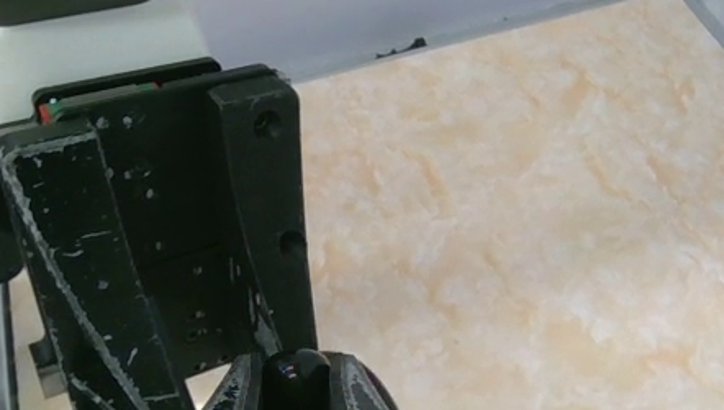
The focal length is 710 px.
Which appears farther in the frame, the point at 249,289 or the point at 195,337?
the point at 195,337

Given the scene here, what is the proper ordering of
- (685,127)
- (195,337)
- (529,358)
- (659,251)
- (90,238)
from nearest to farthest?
(90,238), (195,337), (529,358), (659,251), (685,127)

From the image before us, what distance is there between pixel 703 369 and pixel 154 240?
0.477 m

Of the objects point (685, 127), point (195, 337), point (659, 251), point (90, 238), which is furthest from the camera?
point (685, 127)

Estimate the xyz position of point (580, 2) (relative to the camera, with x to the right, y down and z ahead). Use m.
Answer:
(0.241, -0.223, 0.826)

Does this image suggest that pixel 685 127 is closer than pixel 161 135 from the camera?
No

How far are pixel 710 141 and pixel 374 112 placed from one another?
30.4 centimetres

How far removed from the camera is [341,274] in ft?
1.917

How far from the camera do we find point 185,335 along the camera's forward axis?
0.677ft

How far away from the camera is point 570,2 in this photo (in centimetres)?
83.7

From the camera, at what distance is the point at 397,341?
21.60 inches

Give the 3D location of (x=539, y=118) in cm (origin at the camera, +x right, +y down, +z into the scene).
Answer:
(16.4, -7.8, 67.9)

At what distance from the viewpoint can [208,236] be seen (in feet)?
0.651

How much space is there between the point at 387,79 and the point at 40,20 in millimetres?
558

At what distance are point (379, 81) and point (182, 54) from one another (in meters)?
0.531

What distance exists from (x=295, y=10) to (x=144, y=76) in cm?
57.4

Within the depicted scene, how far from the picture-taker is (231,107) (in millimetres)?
174

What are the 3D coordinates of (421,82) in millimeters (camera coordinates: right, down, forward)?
(57, -117, 707)

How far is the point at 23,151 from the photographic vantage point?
153 mm

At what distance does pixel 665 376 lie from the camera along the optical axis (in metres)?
0.532

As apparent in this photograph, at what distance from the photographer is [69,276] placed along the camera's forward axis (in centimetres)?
16.1

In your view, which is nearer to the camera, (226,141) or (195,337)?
(226,141)

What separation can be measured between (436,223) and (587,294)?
0.442ft
